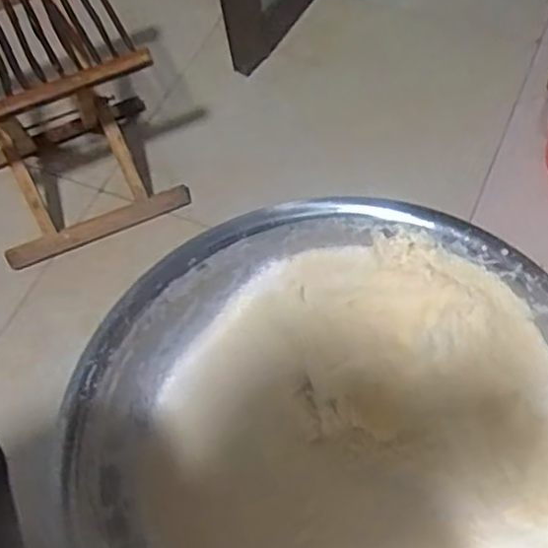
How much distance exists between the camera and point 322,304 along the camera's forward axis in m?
0.924

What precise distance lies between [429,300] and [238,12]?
0.627m

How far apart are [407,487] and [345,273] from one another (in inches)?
11.54

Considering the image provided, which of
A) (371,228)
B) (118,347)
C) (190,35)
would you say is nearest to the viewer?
(118,347)

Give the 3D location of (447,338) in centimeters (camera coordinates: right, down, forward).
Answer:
(20.6, 7.6, 80.8)

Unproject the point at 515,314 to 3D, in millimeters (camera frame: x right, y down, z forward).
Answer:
(305, 51, 858)

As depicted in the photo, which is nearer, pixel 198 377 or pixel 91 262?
pixel 198 377

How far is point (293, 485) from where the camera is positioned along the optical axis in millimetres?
870

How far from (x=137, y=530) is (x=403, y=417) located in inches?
13.82

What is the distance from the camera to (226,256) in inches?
36.83

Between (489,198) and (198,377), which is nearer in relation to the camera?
(198,377)

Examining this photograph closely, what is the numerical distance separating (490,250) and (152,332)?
1.472ft

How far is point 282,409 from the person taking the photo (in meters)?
0.897

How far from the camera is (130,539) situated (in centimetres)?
82.5

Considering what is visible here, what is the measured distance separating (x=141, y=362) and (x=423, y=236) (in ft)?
1.327

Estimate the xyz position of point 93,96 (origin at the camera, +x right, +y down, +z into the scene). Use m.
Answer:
(-0.244, -0.240, 0.972)

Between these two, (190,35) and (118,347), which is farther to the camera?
(190,35)

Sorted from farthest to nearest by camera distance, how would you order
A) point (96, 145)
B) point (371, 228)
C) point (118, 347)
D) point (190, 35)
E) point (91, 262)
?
point (190, 35) > point (96, 145) > point (91, 262) > point (371, 228) > point (118, 347)

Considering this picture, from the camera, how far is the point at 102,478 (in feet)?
2.692

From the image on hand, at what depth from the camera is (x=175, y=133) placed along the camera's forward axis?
1.248m

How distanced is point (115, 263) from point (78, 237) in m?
0.072

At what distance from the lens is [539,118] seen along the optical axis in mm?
1166

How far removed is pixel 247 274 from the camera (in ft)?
3.194
